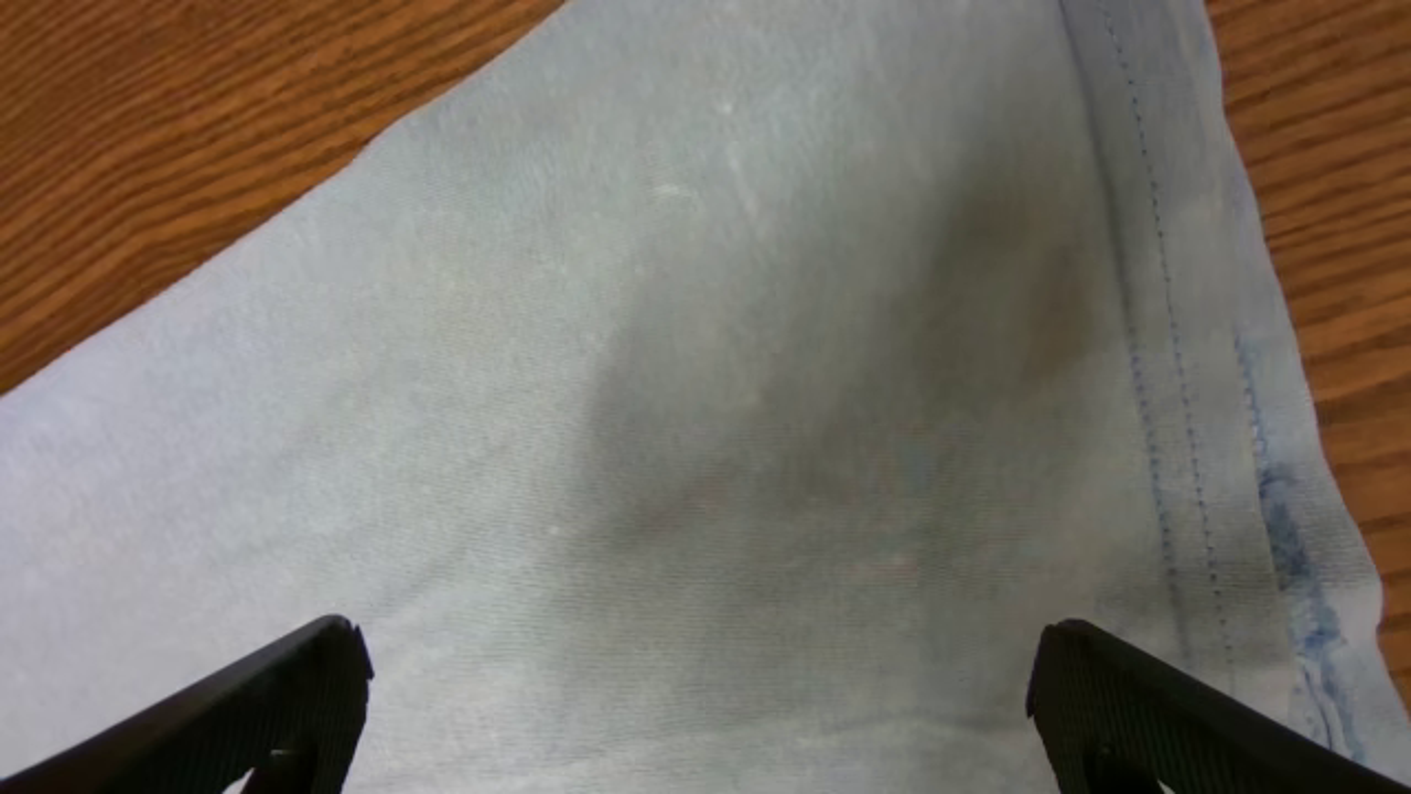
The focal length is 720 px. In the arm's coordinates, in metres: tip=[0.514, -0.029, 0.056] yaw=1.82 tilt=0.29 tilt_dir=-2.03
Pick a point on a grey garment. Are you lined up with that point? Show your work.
Grey garment: pixel (746, 378)
Spot straight below the gripper: (762, 495)
Error right in the picture: about -0.004 m
Error up in the picture: about 0.025 m
Picture right, in the arm's axes = (cos(yaw), sin(yaw)) = (cos(1.82), sin(1.82)) = (-0.247, 0.969)
Picture up, in the arm's axes = (-sin(yaw), cos(yaw)) = (-0.969, -0.247)
Move = error right * picture right + error up * picture up = -0.004 * (-0.247, 0.969) + 0.025 * (-0.969, -0.247) = (-0.023, -0.010) m
Goal = tip + move = (0.514, -0.029) + (-0.023, -0.010) = (0.491, -0.039) m
Distance to move = sqrt((-0.023)^2 + (-0.010)^2) = 0.025 m
Lined up (within 0.02 m)? 0.025 >= 0.02, so no
